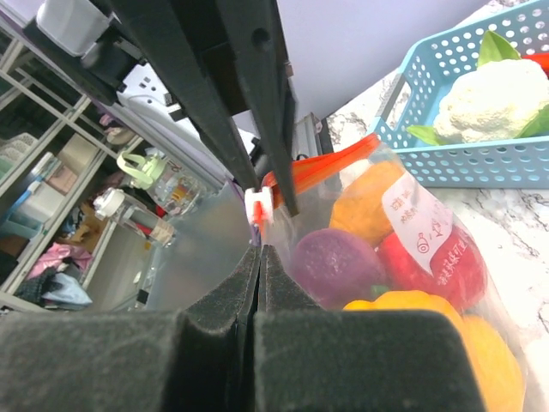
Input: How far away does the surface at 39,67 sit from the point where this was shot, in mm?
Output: ~2241 millimeters
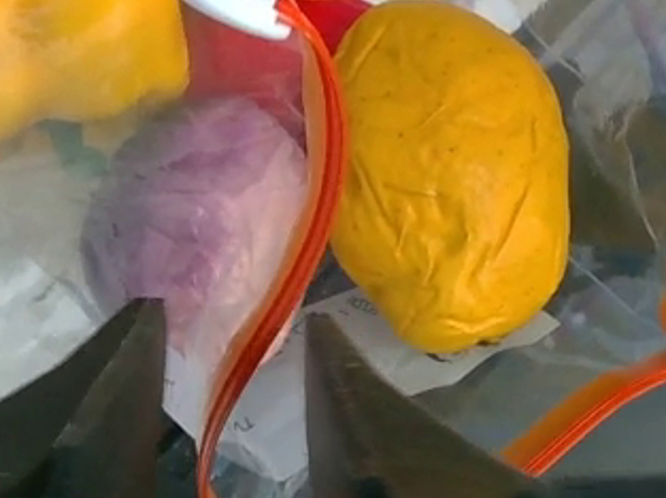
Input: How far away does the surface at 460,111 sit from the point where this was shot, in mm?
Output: ~194 millimeters
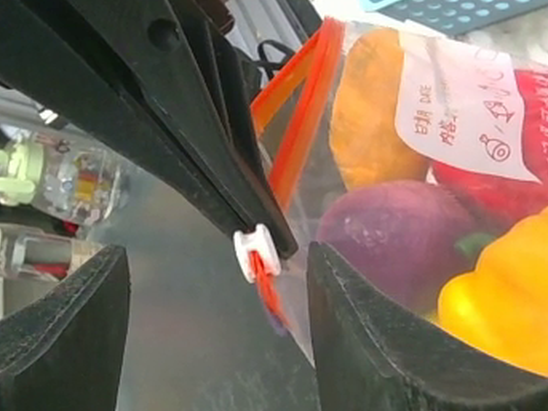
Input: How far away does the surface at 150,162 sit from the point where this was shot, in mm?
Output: ~176 millimeters
